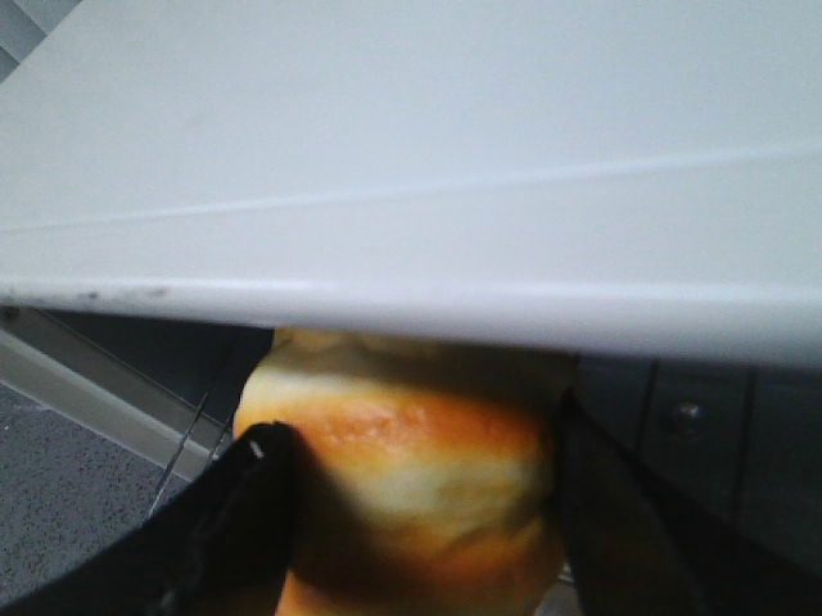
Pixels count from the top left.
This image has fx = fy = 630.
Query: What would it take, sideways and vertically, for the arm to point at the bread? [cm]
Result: 0.0 centimeters to the right and 1.8 centimeters up.
